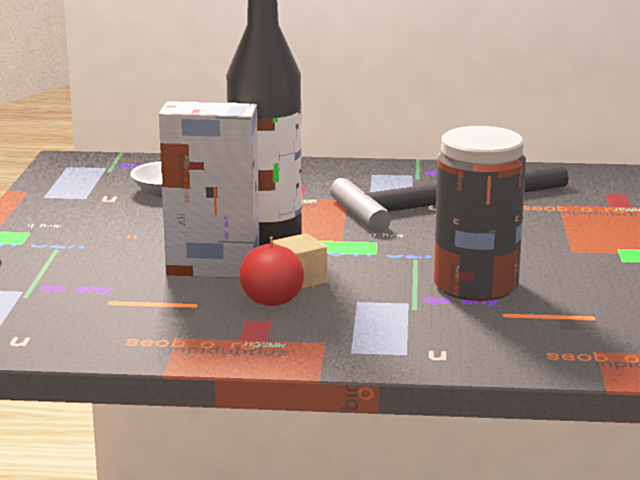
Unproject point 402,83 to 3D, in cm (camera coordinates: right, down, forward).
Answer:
(11.4, -21.7, 190.6)

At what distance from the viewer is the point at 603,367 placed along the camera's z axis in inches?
47.08

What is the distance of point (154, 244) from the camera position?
4.793 ft

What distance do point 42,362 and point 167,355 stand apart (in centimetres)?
10.9

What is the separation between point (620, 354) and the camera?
121.9 centimetres

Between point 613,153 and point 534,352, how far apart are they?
76.4 centimetres

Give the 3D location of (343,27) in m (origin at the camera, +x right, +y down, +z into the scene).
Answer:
(0.032, -0.291, 1.883)

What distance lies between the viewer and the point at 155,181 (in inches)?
64.19

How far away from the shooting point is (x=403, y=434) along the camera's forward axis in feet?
6.925

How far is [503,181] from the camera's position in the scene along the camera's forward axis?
1.277 meters

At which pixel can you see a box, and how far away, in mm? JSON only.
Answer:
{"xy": [209, 187], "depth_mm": 1343}

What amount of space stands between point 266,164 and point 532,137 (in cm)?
64.2

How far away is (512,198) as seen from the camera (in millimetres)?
1290

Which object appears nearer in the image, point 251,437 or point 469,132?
point 469,132

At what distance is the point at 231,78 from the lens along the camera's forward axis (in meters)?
1.372

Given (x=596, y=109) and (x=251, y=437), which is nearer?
(x=596, y=109)

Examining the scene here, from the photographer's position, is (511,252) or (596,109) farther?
(596,109)

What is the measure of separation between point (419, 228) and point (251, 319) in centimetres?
29.2
